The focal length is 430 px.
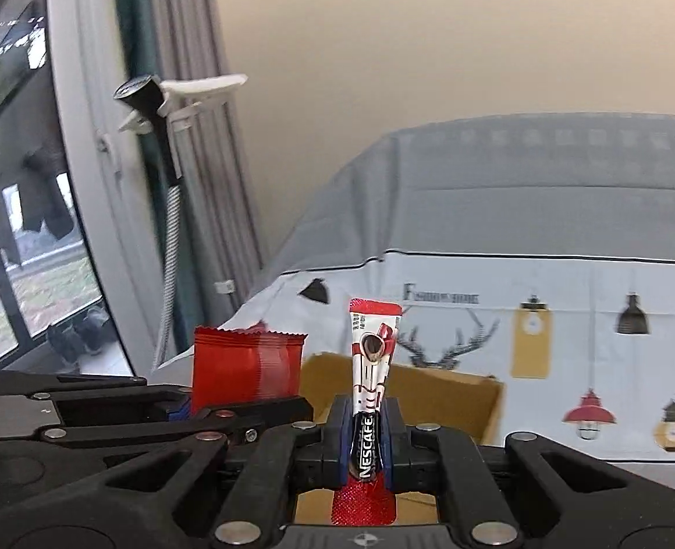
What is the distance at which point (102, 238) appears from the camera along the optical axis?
1.056m

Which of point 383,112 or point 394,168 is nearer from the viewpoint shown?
point 394,168

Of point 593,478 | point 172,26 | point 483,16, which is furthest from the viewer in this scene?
point 172,26

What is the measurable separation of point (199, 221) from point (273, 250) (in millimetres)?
329

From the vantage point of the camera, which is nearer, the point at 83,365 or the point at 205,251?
the point at 205,251

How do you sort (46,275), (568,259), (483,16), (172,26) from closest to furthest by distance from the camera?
(568,259)
(483,16)
(172,26)
(46,275)

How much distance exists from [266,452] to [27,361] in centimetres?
258.2

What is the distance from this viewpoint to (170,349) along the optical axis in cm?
105.2

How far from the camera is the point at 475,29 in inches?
30.44

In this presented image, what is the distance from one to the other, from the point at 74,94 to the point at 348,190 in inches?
31.04

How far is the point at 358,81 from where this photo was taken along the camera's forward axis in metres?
0.956

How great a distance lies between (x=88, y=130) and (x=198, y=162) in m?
0.370

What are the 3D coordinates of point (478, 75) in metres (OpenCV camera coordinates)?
(0.284, -0.421, 0.809)

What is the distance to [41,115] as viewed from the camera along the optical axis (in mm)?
1286

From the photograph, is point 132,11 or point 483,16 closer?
point 483,16

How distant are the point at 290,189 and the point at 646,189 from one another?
2.883 feet

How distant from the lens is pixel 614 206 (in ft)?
1.985

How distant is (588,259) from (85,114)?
1.207m

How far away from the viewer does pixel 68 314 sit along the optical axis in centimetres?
224.2

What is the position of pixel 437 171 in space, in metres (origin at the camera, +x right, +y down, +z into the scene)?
(0.180, -0.190, 0.764)

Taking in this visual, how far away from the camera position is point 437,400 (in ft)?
1.816

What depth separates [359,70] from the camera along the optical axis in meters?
0.945

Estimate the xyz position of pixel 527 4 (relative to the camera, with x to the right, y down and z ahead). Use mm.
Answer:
(368, -557, 696)
